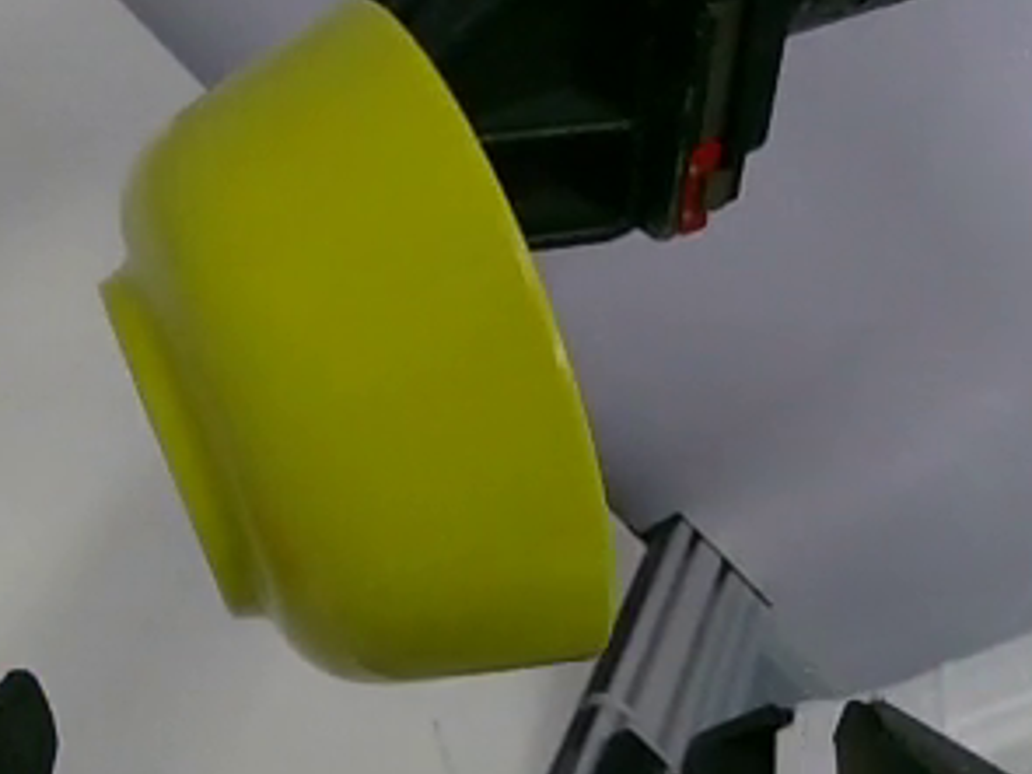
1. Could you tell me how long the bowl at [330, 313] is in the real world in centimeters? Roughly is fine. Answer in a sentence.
It comes to about 10 cm.
